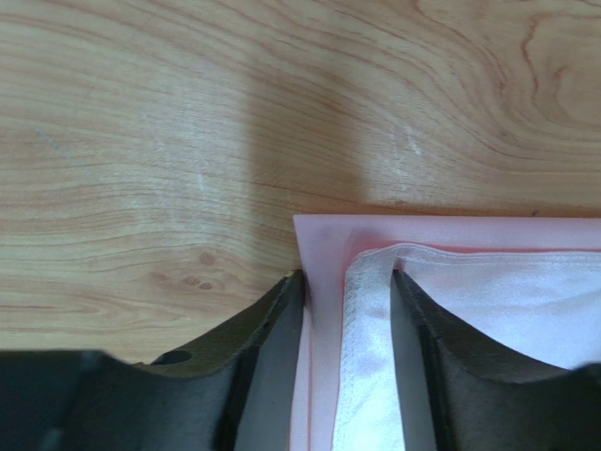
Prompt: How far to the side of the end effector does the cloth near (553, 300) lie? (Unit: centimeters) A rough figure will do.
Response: It's 8 centimeters to the right.

